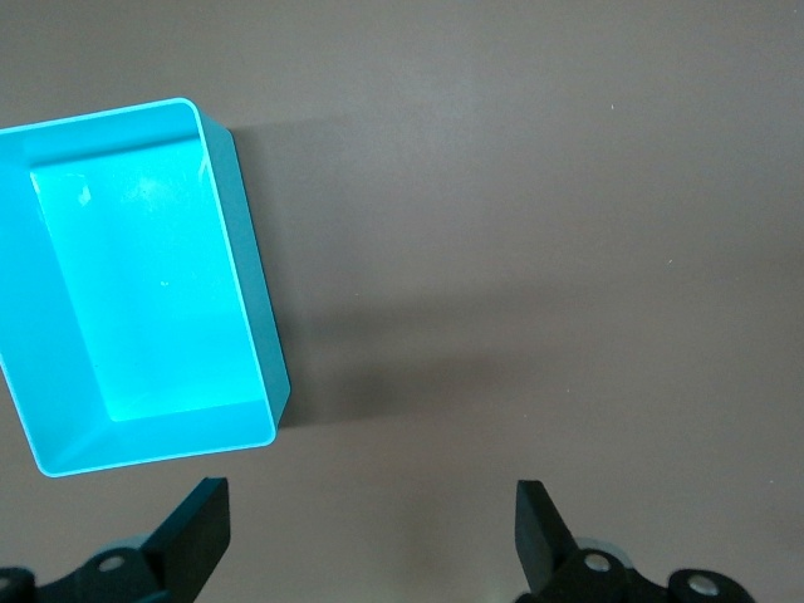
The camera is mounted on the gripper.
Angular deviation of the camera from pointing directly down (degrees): 12 deg
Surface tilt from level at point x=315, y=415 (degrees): 0 deg
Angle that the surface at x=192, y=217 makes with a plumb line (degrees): 90 deg
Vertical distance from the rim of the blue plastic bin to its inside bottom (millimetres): 105 mm
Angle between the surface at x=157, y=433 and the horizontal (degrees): 90 deg
